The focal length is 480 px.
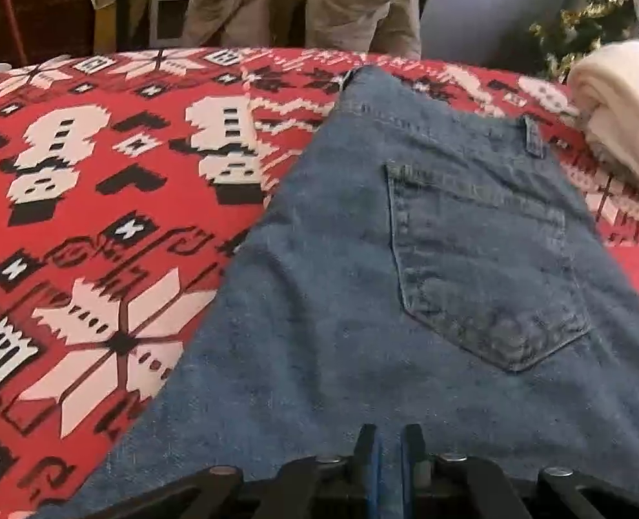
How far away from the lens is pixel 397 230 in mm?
248

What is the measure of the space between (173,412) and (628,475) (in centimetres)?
19.0

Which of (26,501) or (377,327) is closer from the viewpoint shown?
(26,501)

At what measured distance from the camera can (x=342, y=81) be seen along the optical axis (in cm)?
41.7

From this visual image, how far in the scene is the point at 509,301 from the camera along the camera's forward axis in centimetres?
22.5

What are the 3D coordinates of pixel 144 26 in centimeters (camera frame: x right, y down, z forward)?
(-65.5, -85.2, 152.5)

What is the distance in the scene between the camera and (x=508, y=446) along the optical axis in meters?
0.168

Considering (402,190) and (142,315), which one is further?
(402,190)

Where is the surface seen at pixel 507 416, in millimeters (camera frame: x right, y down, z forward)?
(76, 64, 179)

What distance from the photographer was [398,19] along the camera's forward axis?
3.299ft

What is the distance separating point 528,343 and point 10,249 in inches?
10.76

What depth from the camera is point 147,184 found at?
0.275 meters

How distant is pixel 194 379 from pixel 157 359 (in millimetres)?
26

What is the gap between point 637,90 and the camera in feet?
1.100

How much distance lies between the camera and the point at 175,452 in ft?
0.505

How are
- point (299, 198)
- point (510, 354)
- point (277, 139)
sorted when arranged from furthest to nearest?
1. point (277, 139)
2. point (299, 198)
3. point (510, 354)

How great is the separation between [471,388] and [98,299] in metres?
0.173

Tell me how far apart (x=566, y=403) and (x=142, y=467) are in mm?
177

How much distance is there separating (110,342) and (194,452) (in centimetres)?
7.0

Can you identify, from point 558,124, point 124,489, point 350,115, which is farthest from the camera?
point 558,124

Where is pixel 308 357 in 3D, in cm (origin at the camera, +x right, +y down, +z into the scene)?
(-0.5, 3.9, 19.1)

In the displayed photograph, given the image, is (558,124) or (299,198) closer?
(299,198)

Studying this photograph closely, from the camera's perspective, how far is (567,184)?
0.307m
